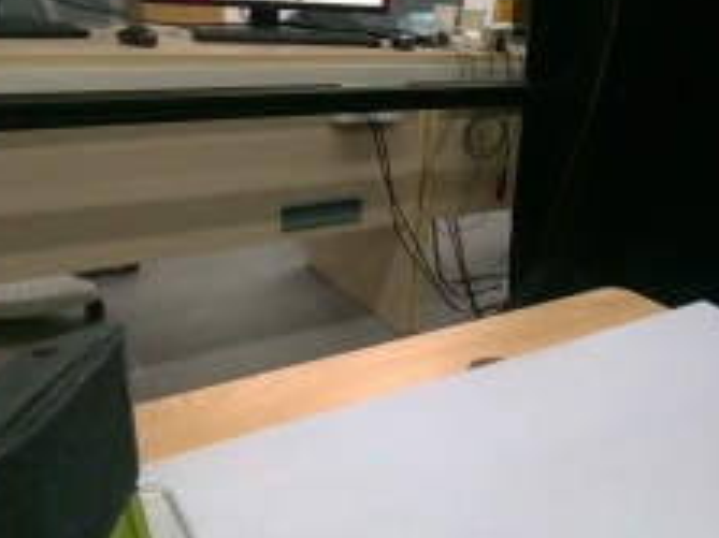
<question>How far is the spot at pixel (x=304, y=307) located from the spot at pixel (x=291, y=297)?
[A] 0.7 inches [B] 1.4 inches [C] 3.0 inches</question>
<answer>C</answer>
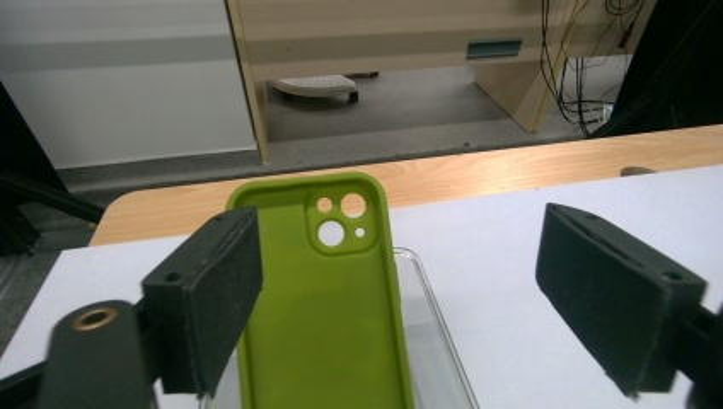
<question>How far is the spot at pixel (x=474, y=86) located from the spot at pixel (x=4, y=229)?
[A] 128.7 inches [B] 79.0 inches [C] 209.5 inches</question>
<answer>B</answer>
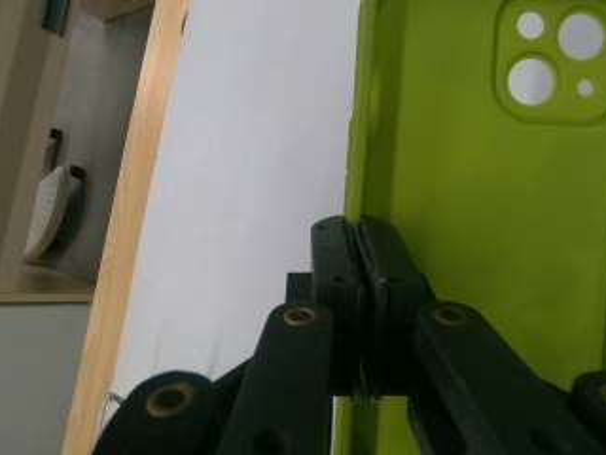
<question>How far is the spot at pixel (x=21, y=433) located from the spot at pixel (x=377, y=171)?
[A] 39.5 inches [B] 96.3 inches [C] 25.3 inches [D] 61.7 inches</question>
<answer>D</answer>
